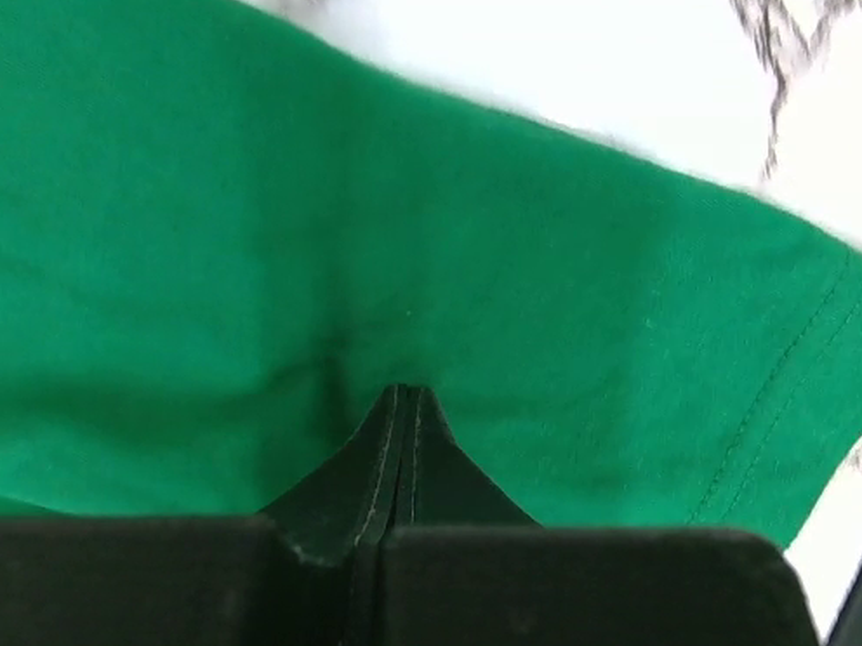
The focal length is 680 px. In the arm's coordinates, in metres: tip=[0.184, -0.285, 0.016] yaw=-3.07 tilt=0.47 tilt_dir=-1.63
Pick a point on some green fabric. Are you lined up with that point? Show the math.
Green fabric: pixel (174, 231)
Where the gripper would land: (409, 404)
Offset right in the image: about -0.044 m
Offset up in the image: about 0.041 m
Image right, in the arm's axes = (cos(yaw), sin(yaw)) = (cos(-3.07), sin(-3.07)) = (-0.997, -0.072)
Image up, in the arm's axes = (-sin(yaw), cos(yaw)) = (0.072, -0.997)
Move = offset right * image right + offset up * image up = -0.044 * (-0.997, -0.072) + 0.041 * (0.072, -0.997) = (0.047, -0.038) m
Goal = tip + move = (0.184, -0.285) + (0.047, -0.038) = (0.231, -0.323) m
Length of the move = sqrt(0.047^2 + (-0.038)^2) = 0.060 m
Lined up (within 0.02 m)? 0.060 >= 0.02, so no
